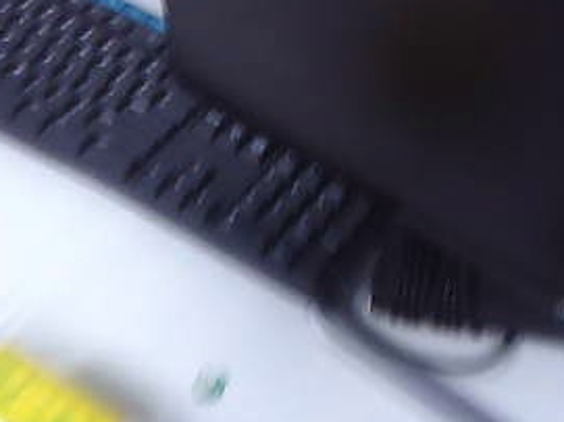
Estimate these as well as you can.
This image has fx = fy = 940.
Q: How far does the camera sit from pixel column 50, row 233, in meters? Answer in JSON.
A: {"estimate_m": 0.609}
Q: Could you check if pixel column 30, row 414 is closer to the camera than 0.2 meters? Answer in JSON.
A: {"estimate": false}
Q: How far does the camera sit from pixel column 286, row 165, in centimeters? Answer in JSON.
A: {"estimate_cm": 60.3}
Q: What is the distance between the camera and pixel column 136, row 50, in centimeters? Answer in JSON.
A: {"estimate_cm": 66.8}
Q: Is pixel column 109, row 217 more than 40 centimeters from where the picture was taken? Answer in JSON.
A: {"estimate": true}
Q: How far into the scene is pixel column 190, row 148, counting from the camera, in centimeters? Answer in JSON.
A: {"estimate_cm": 61.4}
